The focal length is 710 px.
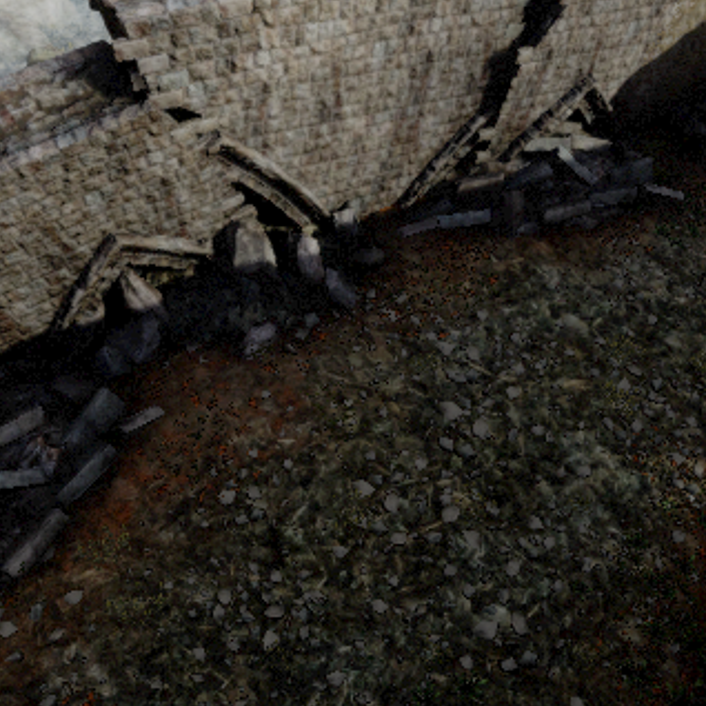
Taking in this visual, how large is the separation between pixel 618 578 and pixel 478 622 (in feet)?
5.27

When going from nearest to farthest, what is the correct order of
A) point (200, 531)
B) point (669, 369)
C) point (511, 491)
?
point (200, 531) < point (511, 491) < point (669, 369)

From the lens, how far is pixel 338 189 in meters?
8.92

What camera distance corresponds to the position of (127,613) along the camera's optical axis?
6250 mm

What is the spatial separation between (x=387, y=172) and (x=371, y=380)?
2.78m

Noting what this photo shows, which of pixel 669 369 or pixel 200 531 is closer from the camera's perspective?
pixel 200 531

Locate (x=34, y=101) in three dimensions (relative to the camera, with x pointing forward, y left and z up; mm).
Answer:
(6896, 2726, 2112)

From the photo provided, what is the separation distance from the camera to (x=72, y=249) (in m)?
7.50

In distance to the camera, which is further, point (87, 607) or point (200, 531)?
point (200, 531)

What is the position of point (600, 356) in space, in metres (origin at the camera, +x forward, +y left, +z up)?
(8.49, -3.04, -0.07)

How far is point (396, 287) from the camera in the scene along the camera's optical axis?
8771mm

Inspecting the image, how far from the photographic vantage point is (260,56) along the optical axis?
23.7 ft

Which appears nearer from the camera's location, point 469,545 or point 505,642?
point 505,642

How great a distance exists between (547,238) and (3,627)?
7603 millimetres

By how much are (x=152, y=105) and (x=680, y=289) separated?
669cm

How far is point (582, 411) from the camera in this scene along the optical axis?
7990 millimetres

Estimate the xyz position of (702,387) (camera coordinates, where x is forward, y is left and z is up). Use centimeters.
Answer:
(839, -431, -44)

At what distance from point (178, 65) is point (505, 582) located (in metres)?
5.61

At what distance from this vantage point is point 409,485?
723 cm

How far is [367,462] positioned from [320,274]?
2351 millimetres

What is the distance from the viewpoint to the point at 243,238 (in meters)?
8.30

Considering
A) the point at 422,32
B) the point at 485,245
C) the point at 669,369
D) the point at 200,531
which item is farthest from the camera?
the point at 485,245

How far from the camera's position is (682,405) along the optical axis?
8213 mm
